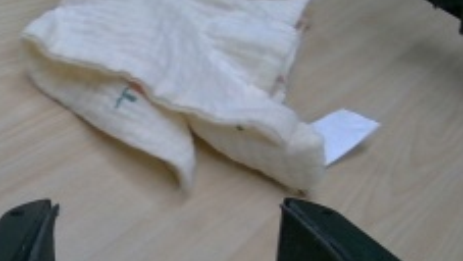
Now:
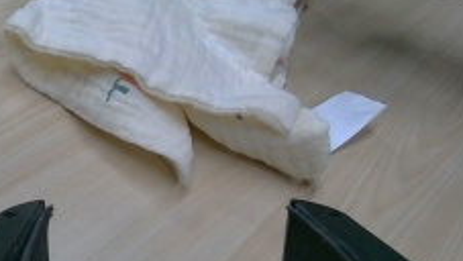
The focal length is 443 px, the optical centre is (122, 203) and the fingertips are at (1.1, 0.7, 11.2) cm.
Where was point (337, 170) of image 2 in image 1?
[331, 182]
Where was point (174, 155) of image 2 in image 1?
[177, 161]
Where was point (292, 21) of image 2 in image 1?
[293, 41]
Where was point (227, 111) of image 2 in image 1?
[228, 122]
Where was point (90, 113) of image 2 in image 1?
[99, 119]
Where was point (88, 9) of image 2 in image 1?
[101, 21]
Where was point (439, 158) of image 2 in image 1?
[430, 175]
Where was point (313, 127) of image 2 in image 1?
[309, 140]
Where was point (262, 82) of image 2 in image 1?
[262, 97]
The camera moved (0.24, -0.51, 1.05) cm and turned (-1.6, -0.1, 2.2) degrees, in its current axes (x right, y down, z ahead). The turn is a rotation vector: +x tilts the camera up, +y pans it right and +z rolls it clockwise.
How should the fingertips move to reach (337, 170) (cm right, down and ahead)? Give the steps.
Match in image 1: (331, 182)
Lens distortion: small
Without the rotation = (331, 182) rotated by (1.6, 0.1, -2.2) degrees = (331, 162)
Disparity in y = 162 - 170 = -8 px, too small to triangulate
Estimated depth: about 23.7 cm
Right of the camera = (x - centre x) * depth / focal length = (337 - 122) * 23.7 / 443 = 11.5 cm
Down from the camera = (y - centre y) * depth / focal length = (170 - 203) * 23.7 / 443 = -1.8 cm
From the fingertips = (right, down, depth) - fingertips = (11.5, -1.8, 23.7) - (1.1, 0.7, 11.2) = (10.4, -2.5, 12.5) cm
If I closed now, would that point be between the fingertips? no
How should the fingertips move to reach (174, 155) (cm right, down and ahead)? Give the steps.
Match in image 1: (177, 161)
Lens distortion: small
Without the rotation = (177, 161) rotated by (1.6, 0.1, -2.2) degrees = (176, 146)
Disparity in y = 146 - 155 = -9 px, too small to triangulate
Estimated depth: about 19.9 cm
Right of the camera = (x - centre x) * depth / focal length = (174 - 122) * 19.9 / 443 = 2.3 cm
Down from the camera = (y - centre y) * depth / focal length = (155 - 203) * 19.9 / 443 = -2.2 cm
From the fingertips = (right, down, depth) - fingertips = (2.3, -2.2, 19.9) - (1.1, 0.7, 11.2) = (1.2, -2.9, 8.7) cm
If I closed now, would that point be between the fingertips? no
